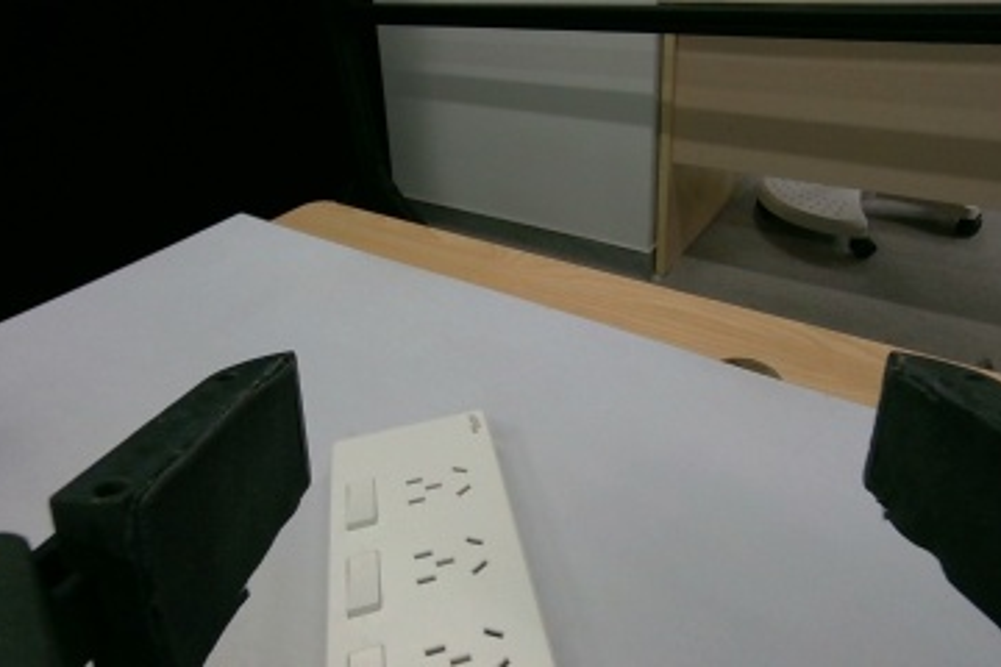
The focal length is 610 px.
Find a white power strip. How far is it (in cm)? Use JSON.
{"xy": [435, 604], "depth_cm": 24.7}
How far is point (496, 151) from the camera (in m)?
1.728
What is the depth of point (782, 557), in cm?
27.8
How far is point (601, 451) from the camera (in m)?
0.340
